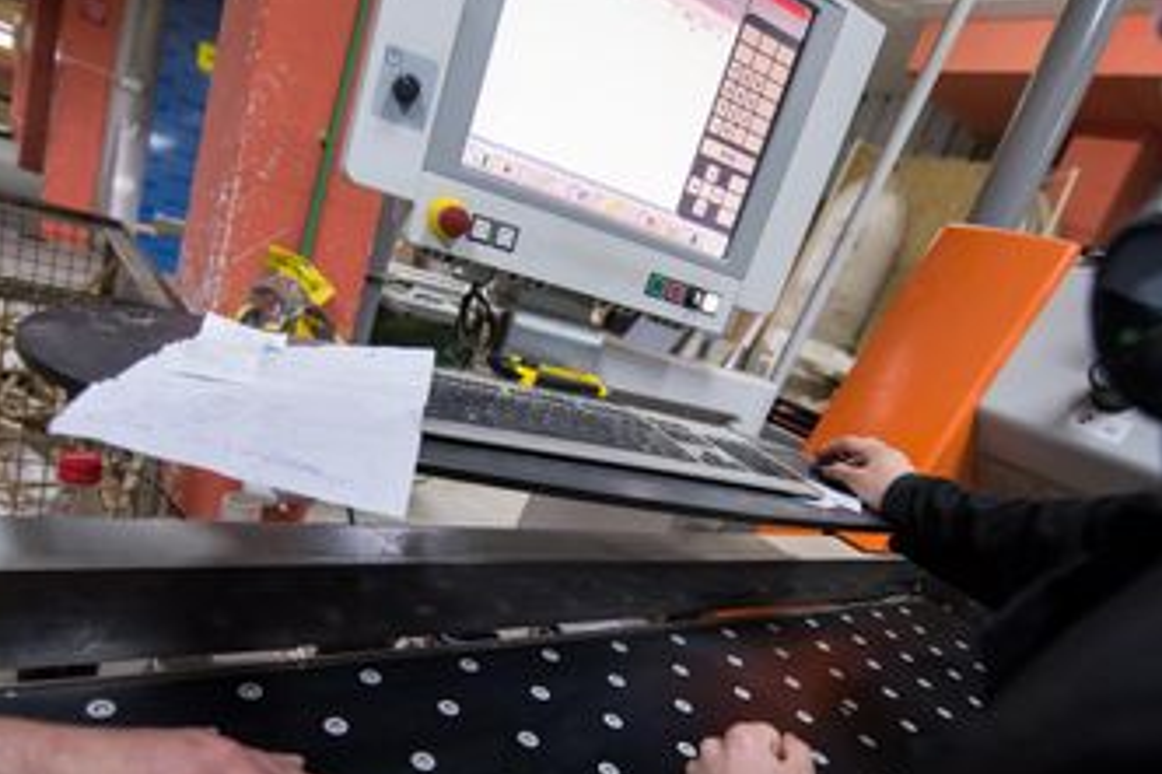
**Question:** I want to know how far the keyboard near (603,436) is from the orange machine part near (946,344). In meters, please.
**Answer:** approx 0.787 m

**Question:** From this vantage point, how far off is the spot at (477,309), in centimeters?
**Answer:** The spot at (477,309) sits about 139.3 cm away.

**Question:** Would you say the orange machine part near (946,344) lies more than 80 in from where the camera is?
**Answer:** no

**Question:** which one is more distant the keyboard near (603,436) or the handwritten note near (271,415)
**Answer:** Looks like the keyboard.

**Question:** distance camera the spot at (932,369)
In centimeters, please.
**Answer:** About 148.5 cm from the camera.

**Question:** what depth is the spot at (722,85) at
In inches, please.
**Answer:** About 50.7 in from the camera.

